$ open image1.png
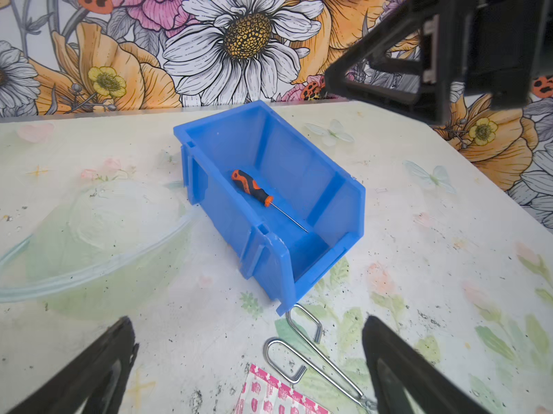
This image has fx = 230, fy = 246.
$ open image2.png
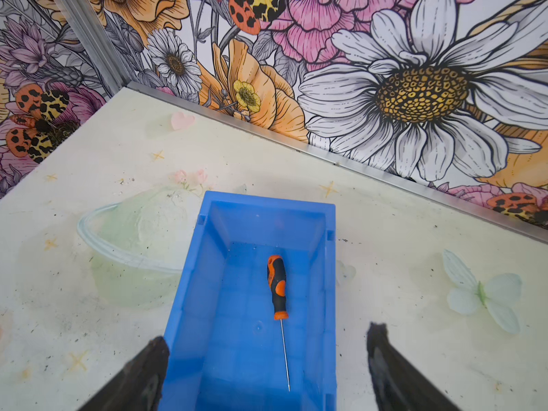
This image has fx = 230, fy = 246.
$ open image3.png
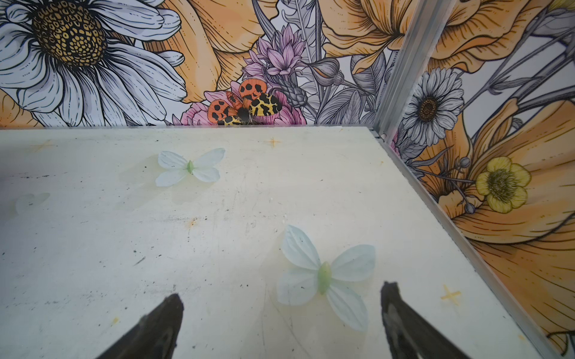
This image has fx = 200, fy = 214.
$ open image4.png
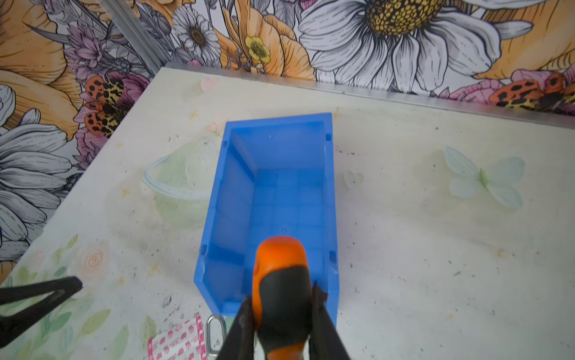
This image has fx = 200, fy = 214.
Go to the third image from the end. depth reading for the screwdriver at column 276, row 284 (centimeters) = 31
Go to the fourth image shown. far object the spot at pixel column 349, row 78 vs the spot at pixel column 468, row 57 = spot at pixel column 349, row 78
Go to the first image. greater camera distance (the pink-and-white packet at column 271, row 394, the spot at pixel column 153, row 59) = spot at pixel column 153, row 59
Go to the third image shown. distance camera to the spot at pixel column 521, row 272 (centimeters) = 24
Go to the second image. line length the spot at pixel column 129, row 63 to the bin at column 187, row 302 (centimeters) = 57
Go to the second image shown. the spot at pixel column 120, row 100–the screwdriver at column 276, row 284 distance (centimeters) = 52
